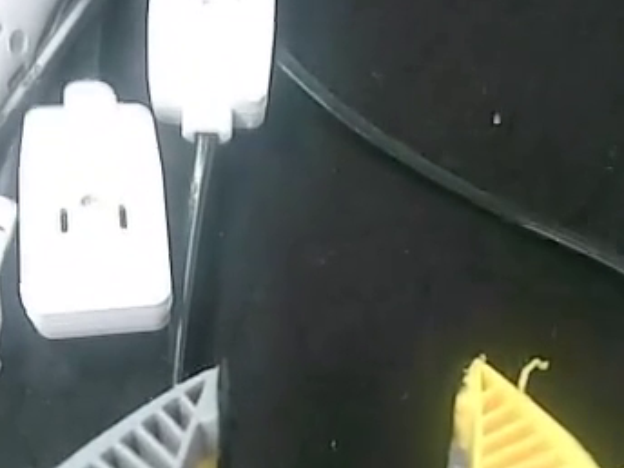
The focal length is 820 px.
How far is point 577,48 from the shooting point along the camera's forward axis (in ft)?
0.78

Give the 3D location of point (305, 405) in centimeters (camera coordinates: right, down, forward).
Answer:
(-0.1, 3.9, 18.6)

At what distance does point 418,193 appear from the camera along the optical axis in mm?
213

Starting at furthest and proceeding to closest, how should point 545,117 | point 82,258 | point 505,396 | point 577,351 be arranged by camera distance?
point 545,117
point 577,351
point 82,258
point 505,396

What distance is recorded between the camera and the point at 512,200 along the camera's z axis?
0.705 feet

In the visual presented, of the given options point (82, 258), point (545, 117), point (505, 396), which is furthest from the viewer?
point (545, 117)

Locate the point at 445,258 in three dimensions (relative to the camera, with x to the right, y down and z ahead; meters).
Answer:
(0.033, 0.006, 0.205)

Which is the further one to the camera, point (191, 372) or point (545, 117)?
point (545, 117)

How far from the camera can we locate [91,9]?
0.20m

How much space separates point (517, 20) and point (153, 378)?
5.68 inches

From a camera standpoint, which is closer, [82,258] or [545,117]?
[82,258]

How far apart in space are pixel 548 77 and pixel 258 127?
83 millimetres

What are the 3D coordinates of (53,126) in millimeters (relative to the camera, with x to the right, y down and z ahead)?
(-57, -24, 185)

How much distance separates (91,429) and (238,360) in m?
0.04

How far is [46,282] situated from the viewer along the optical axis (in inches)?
6.58

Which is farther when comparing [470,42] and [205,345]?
[470,42]

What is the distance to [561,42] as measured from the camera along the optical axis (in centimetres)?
23.9

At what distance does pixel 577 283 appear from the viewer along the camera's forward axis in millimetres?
207

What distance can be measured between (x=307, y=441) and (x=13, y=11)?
0.12 meters

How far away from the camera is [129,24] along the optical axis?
215 millimetres

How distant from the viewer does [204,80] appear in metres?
0.20

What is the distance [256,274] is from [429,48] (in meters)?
0.08

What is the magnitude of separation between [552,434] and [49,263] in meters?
0.11
